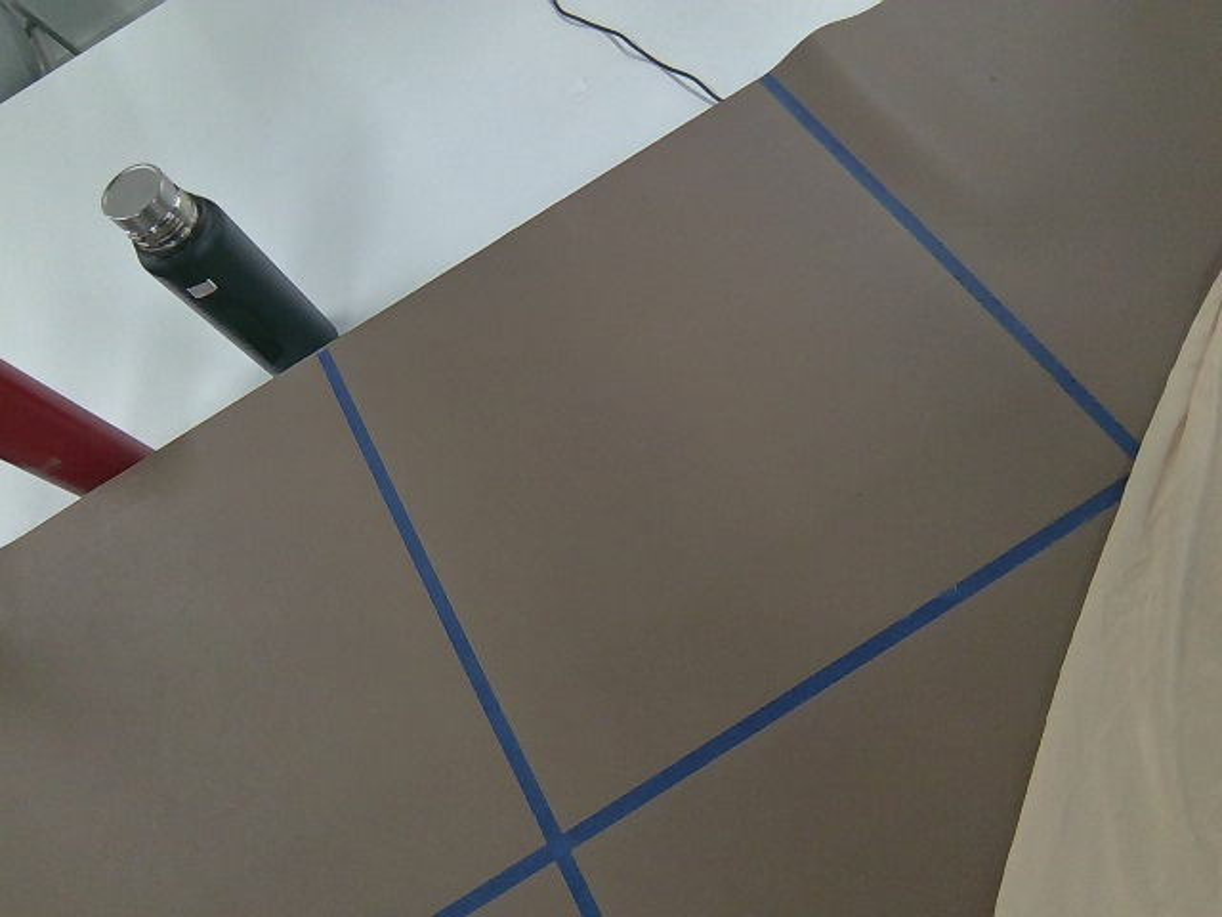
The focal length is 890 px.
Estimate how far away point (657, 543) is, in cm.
55.8
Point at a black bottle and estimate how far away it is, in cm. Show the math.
Position in the image: (210, 270)
Opposite edges: (183, 299), (246, 236)
Span in pixels = √((246 - 183)² + (299 - 236)²) = 89 px
Physical span ≈ 6.5 cm
Depth = focal length · physical span / span in pixels = 890 · 6.5 / 89 = 65.0 cm
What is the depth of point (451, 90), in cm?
90.2
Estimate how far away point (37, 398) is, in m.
0.643
